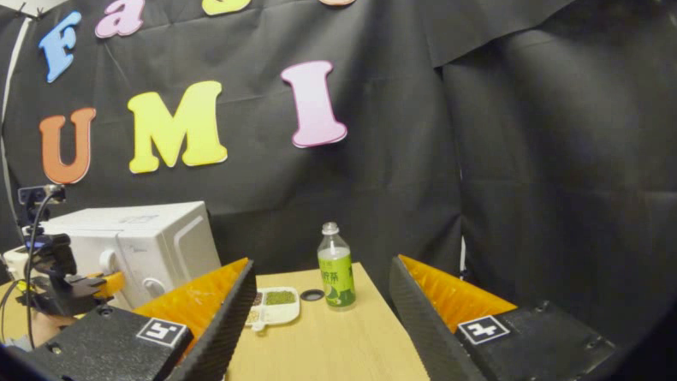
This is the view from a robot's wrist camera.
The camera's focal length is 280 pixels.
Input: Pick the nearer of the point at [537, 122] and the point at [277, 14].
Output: the point at [537, 122]
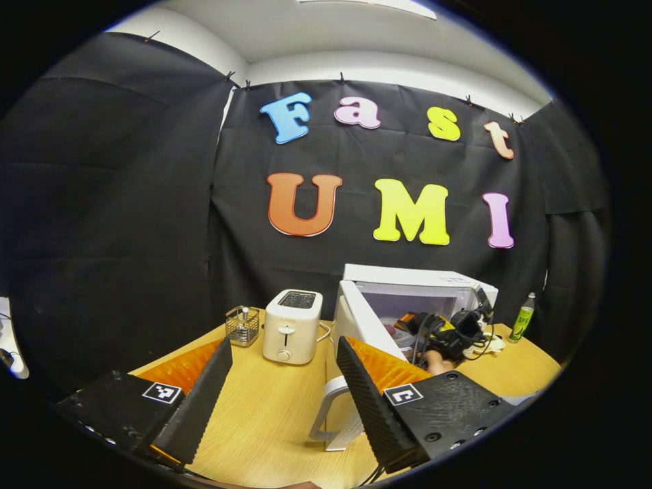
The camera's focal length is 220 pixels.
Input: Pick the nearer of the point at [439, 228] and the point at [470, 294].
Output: the point at [470, 294]
